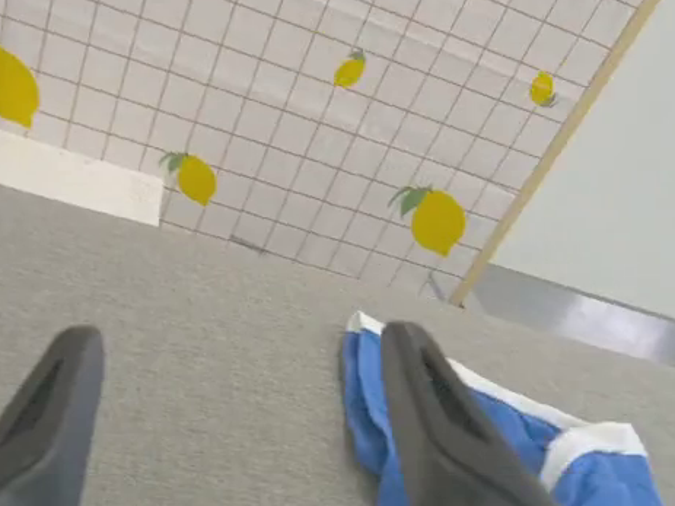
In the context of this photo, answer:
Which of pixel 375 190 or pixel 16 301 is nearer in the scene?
pixel 16 301

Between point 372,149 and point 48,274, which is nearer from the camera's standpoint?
point 48,274

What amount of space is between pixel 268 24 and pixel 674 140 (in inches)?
28.11

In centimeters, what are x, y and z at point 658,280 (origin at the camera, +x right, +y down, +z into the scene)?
(55.7, 5.1, 138.1)

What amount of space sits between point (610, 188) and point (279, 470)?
1.08 m

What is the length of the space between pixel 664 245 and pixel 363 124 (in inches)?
26.80

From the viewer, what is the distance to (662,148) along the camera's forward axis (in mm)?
1229

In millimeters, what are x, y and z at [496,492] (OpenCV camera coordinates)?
(19, 29, 91)

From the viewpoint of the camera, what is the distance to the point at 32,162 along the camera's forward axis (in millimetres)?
823

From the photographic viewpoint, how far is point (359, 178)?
0.96 m

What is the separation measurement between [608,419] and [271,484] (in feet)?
0.79

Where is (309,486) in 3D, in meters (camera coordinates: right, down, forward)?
(-0.012, 0.094, 0.287)

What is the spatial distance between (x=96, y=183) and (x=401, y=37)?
1.307 feet

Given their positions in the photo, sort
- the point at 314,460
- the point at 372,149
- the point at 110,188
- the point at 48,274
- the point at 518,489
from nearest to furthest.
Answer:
the point at 518,489
the point at 314,460
the point at 48,274
the point at 110,188
the point at 372,149

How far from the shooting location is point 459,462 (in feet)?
0.32

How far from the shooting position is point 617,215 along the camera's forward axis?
1286 millimetres

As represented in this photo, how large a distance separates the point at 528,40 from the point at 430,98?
0.411ft

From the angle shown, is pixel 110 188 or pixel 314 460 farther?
pixel 110 188

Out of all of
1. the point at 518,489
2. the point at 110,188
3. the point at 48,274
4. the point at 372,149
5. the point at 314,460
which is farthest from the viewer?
the point at 372,149

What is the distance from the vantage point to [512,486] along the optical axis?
91 millimetres

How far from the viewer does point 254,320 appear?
1.227ft

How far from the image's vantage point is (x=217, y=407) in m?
0.30

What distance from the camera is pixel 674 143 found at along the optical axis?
122.7 centimetres
